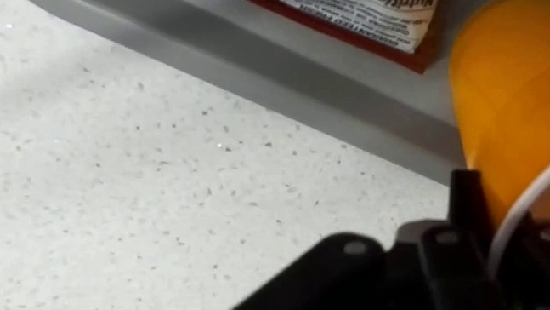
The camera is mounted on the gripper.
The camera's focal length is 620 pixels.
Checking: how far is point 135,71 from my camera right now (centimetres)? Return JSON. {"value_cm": 26}
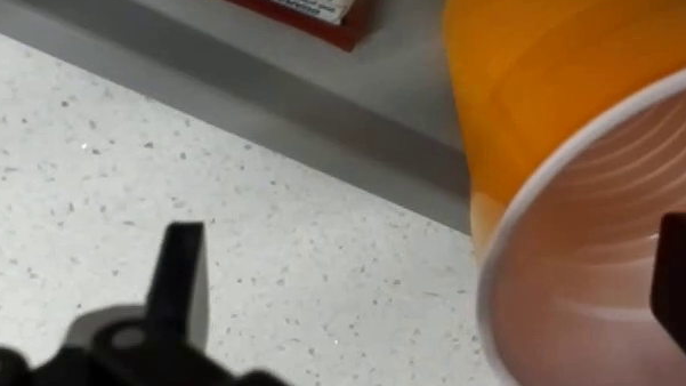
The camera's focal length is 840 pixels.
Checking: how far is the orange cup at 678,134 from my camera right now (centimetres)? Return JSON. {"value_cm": 21}
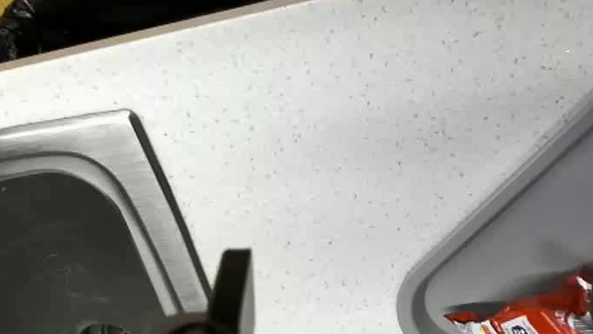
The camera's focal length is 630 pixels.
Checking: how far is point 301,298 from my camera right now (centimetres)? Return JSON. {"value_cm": 49}
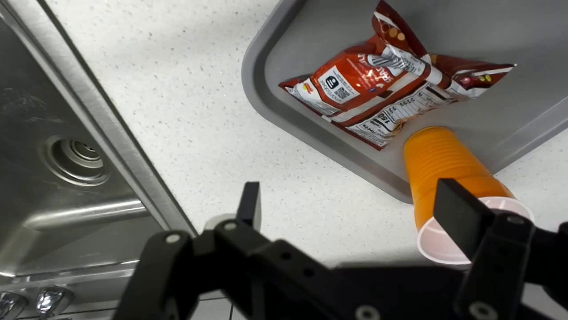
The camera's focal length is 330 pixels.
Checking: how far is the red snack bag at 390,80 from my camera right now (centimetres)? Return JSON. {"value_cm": 25}
